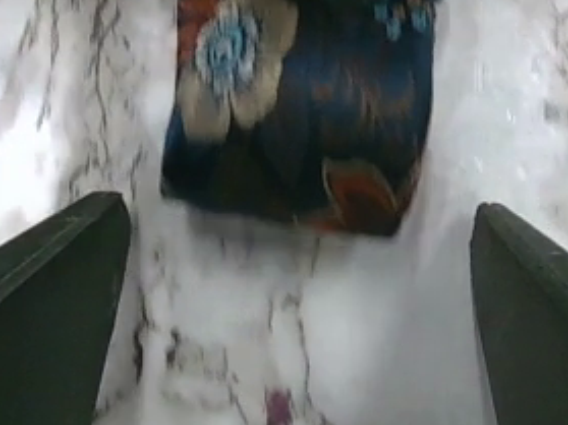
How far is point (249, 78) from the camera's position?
0.116 meters

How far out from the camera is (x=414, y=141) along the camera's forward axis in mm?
117

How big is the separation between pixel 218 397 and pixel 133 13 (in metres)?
0.077

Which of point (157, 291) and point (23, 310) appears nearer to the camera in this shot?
point (23, 310)

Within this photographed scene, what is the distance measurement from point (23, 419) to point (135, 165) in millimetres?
62

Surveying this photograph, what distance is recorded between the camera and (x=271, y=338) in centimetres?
15.5

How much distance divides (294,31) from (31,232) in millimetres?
50

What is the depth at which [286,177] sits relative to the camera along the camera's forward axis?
12.0cm

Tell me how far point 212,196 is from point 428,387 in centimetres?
5.9

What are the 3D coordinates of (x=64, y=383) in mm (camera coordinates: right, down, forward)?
(-32, 25, 121)

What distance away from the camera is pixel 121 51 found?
0.518 feet

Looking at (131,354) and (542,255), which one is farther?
(131,354)

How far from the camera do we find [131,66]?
0.517 feet

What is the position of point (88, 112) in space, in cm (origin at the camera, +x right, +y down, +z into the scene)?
(-3.8, -2.0, 15.8)

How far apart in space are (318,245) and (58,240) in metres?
0.053

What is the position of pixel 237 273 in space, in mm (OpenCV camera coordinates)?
(-9, 11, 155)

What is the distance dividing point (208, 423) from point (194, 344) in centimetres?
1.5

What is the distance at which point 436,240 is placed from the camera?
0.153 metres

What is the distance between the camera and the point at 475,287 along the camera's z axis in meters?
0.141

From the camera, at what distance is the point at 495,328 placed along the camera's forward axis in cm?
12.5

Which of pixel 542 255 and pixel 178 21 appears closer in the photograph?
pixel 542 255
